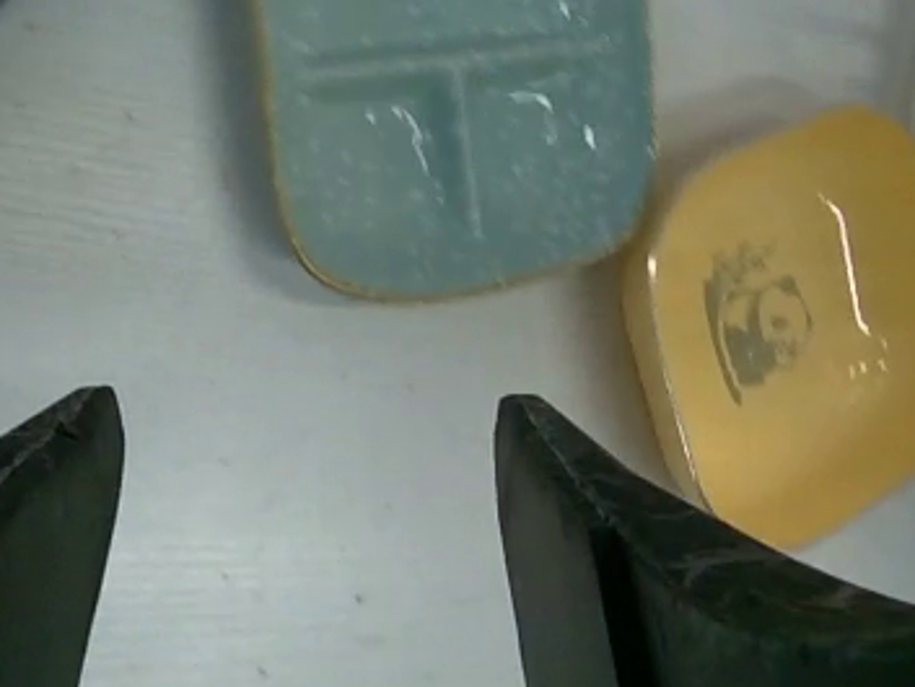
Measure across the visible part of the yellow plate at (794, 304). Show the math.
Real size ≈ 13.9 cm
Edge pixels: (748, 146), (859, 511)
Size in pixels = √((859 − 748)² + (511 − 146)²) = 382 px
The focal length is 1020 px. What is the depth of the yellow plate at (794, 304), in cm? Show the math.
Distance = focal length × real size ÷ size in pixels = 1020 × 13.9 ÷ 382 = 37.1 cm
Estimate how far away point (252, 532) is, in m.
0.310
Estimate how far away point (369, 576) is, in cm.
32.6
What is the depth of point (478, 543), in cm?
34.1
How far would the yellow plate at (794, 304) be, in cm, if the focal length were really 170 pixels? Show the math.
Distance = focal length × real size ÷ size in pixels = 170 × 13.9 ÷ 382 = 6.2 cm
